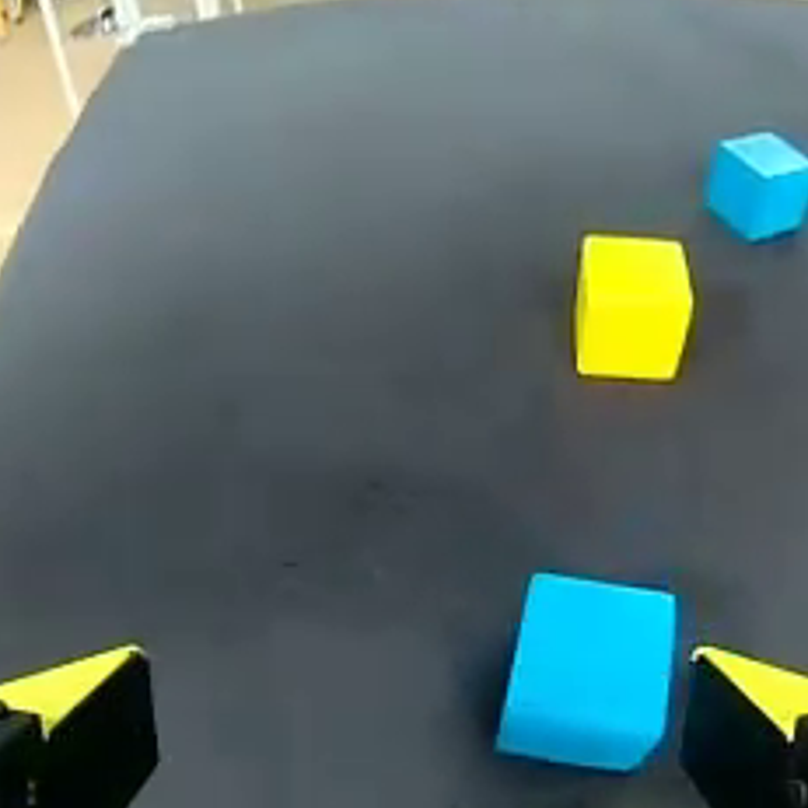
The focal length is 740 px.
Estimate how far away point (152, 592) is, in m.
0.17
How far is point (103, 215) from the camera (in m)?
0.29
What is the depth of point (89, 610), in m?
0.17
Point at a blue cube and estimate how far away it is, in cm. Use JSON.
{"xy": [760, 183], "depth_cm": 24.6}
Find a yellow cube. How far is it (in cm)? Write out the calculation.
Pixel: (638, 302)
Edges: (634, 239), (634, 379)
Size in the image = 379 - 239 = 140 px
Physical size ≈ 4.1 cm
Distance from the camera = focal length × physical size / size in the image = 740 × 4.1 / 140 = 21.7 cm
